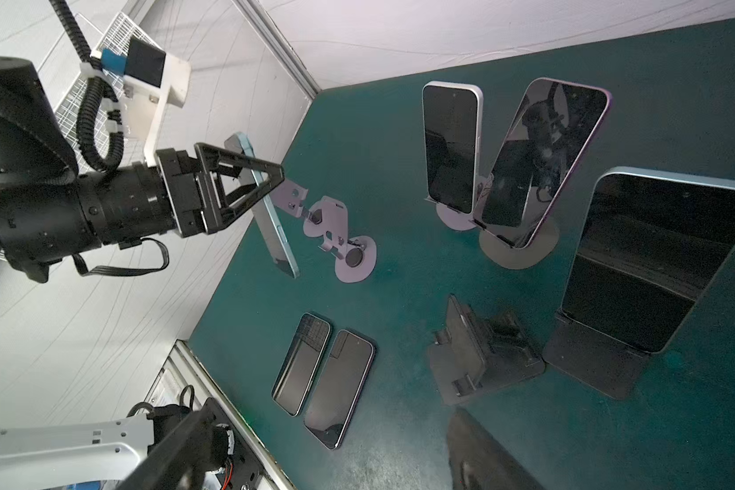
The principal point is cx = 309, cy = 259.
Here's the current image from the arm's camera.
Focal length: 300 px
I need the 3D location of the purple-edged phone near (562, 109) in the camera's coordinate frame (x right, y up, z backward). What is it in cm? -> (20.8, 12.2, -26.5)
